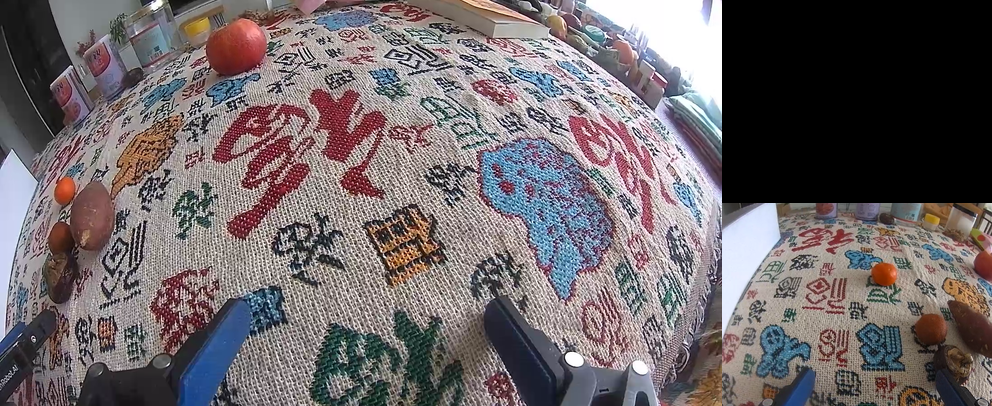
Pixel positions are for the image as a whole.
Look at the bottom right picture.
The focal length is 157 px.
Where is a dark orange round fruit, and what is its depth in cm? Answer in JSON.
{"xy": [931, 328], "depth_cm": 14.0}
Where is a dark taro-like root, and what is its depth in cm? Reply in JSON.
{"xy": [952, 364], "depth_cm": 11.9}
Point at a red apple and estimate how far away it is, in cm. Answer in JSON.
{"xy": [987, 265], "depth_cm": 24.4}
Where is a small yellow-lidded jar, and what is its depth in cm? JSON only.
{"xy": [931, 222], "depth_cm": 36.4}
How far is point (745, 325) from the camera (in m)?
0.137
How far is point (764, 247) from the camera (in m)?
0.203
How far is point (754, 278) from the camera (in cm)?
18.2
